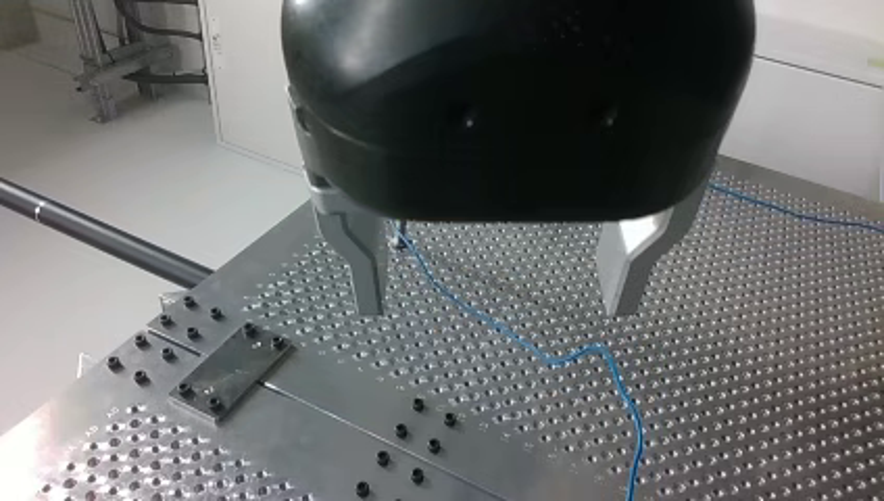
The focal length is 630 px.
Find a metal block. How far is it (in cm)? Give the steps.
Position in the image: (213, 389)
Edges: (193, 409), (268, 334)
Span in pixels = sqrt((268 - 193)^2 + (409 - 334)^2) = 106 px
Actual span ≈ 9.3 cm
Depth = focal length * actual span / span in pixels = 630 * 9.3 / 106 = 55.3 cm
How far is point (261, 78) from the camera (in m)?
1.849
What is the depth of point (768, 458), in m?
0.542
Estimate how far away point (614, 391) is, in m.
0.579
